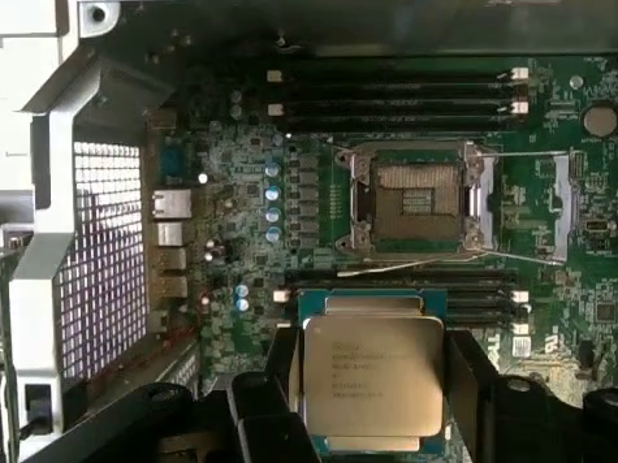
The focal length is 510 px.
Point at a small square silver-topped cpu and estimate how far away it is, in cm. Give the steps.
Position in the image: (374, 368)
Edges: (373, 316), (373, 436)
Size in the image = 436 - 316 = 120 px
Physical size: about 3.3 cm
Depth = focal length * physical size / size in the image = 510 * 3.3 / 120 = 14.0 cm
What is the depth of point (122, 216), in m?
0.27
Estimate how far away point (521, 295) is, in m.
0.33
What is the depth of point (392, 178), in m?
0.33
